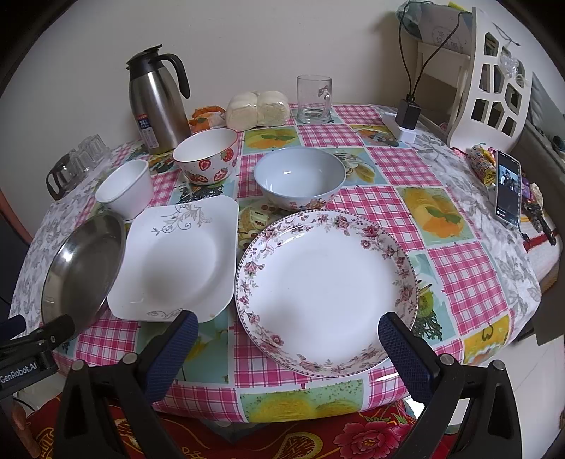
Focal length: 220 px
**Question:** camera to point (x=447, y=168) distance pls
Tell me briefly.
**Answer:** Maybe 34.9cm.

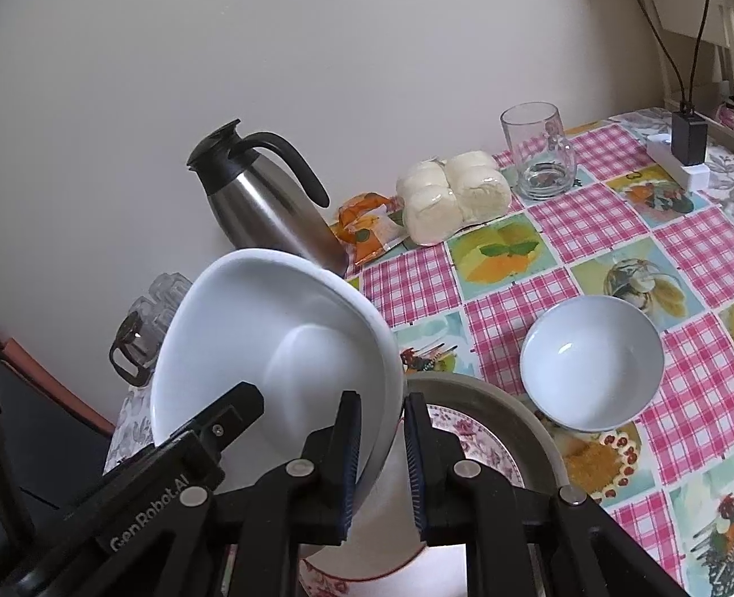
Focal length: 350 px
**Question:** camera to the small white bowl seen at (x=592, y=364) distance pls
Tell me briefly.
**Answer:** Maybe 24.0cm.

